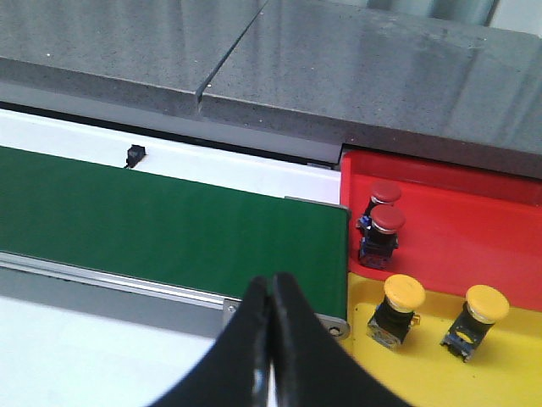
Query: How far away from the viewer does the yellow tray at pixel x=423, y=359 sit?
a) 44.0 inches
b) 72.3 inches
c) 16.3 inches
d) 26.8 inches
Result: c
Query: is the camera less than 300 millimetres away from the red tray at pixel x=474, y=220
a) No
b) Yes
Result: a
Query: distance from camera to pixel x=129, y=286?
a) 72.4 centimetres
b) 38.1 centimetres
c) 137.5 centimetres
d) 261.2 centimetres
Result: b
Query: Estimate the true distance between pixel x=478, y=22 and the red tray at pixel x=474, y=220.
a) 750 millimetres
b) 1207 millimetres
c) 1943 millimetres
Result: a
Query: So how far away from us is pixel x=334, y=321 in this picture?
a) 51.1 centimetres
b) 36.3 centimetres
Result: b
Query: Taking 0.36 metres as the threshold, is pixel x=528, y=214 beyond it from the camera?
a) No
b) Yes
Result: b
